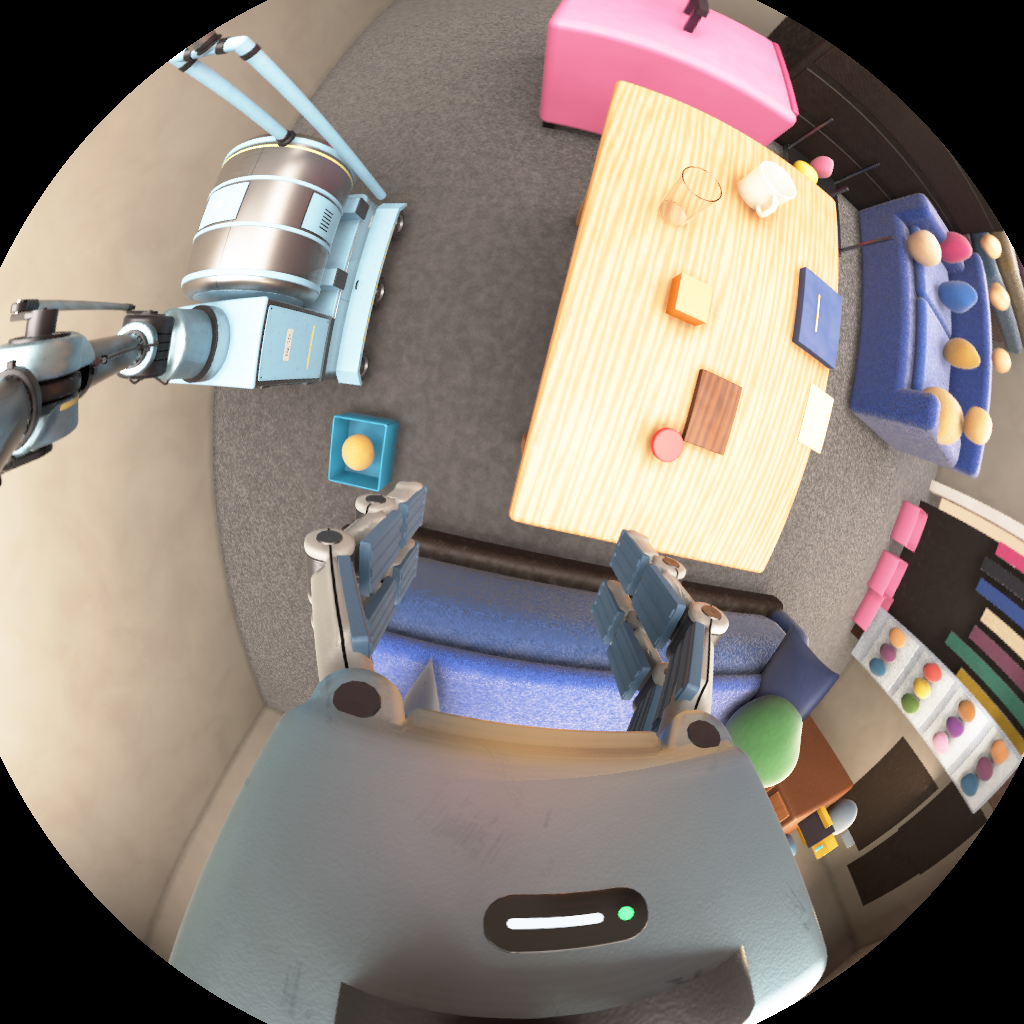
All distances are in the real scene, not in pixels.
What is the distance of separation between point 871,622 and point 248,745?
15.419ft

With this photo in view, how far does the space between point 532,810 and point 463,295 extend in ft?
4.356

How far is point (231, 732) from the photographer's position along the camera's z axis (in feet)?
4.716

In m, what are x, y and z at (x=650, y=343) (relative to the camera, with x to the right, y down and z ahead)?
(0.224, -0.272, 0.476)

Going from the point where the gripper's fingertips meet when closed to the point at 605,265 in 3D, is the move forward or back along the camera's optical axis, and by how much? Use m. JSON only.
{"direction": "forward", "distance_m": 0.285}

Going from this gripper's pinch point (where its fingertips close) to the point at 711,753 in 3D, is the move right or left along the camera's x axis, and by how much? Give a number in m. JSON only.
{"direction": "right", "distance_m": 0.034}

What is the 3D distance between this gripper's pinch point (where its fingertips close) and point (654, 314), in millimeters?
518

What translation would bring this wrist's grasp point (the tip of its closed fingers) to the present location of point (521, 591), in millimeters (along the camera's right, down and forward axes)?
(29, 229, 922)

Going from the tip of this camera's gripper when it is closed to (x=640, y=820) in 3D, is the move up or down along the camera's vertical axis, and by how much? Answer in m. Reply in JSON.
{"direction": "down", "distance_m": 0.018}

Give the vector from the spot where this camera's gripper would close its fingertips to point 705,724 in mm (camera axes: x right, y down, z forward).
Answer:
(36, 18, -97)

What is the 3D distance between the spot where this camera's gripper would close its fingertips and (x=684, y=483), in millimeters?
516

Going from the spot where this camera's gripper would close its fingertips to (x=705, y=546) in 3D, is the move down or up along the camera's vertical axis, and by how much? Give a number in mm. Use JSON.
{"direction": "down", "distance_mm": 44}

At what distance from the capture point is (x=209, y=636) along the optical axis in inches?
52.73

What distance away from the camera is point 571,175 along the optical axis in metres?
0.859

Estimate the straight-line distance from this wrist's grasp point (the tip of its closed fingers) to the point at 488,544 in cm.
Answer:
114.4

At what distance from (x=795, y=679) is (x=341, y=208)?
1.995 meters

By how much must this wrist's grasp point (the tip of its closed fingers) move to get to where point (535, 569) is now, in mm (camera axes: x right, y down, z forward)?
(84, 186, 1087)

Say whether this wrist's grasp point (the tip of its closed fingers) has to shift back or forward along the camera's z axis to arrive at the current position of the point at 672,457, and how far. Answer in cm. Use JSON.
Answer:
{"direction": "forward", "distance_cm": 35.8}

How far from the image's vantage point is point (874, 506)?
130.5 cm

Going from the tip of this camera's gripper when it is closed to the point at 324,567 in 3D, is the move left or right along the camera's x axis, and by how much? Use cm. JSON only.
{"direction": "left", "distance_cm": 5.0}
